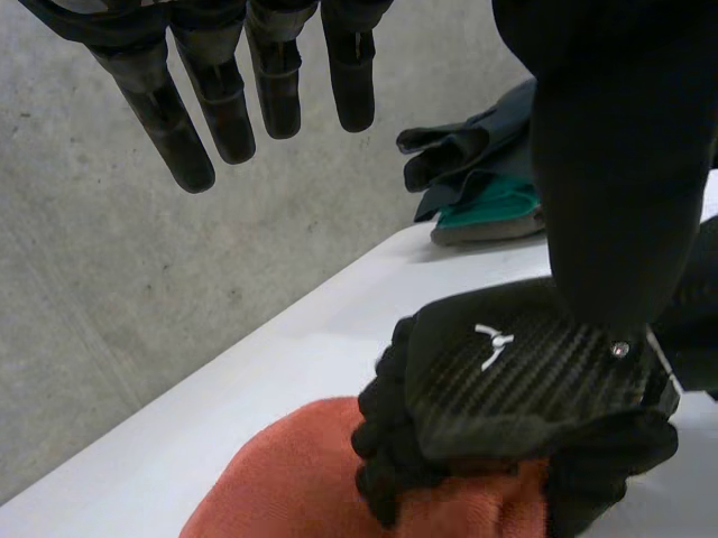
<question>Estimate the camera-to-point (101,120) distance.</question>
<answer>Around 63.2 cm.</answer>
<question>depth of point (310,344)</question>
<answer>Around 60.0 cm.</answer>
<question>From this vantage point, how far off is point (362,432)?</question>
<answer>Around 21.5 cm.</answer>
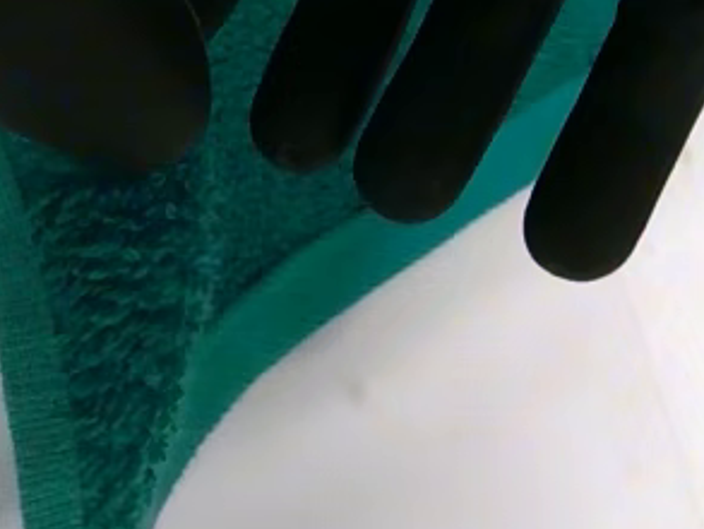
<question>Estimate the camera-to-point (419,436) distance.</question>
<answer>Around 21.4 cm.</answer>
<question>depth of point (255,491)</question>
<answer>Around 19.1 cm.</answer>
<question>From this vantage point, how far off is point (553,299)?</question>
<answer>Around 24.0 cm.</answer>
